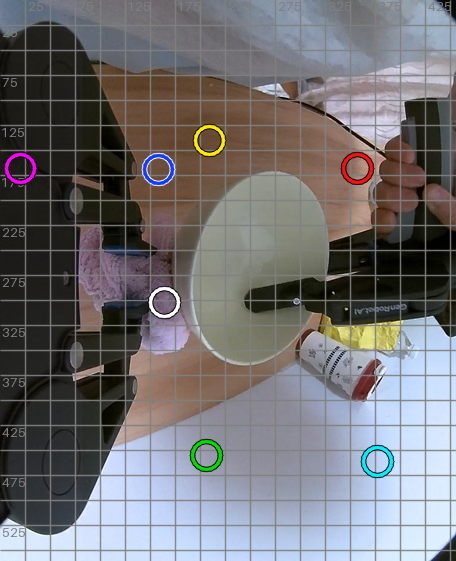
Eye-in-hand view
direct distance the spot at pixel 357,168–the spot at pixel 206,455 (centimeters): 58.4
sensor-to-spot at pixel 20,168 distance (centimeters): 3.7
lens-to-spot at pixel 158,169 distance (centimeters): 23.8
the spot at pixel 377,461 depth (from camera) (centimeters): 26.9
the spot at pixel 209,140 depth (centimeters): 25.7
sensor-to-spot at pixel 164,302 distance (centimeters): 13.0
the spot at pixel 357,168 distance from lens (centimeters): 44.5
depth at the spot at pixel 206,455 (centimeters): 31.8
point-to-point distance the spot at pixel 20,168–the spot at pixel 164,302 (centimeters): 10.0
